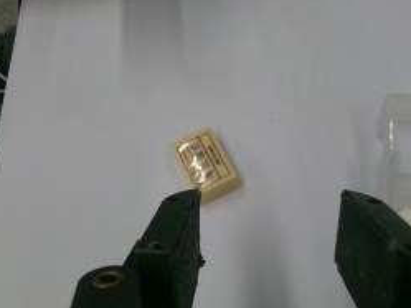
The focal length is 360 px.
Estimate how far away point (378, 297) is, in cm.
7.7
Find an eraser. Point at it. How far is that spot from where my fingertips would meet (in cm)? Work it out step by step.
Where the fingertips would meet: pixel (262, 212), depth: about 11.2 cm
Eraser: pixel (207, 165), depth: about 17.3 cm
Forward = object depth - fingertip depth = 17.3 - 11.2 = 6.1 cm
Right of the fingertips: about -2.2 cm
Down from the fingertips: about -1.9 cm
Distance = sqrt(forward^2 + right^2 + down^2) = sqrt(6.1^2 + (-2.2)^2 + (-1.9)^2) = 6.8 cm
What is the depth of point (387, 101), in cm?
18.7
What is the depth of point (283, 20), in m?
0.225
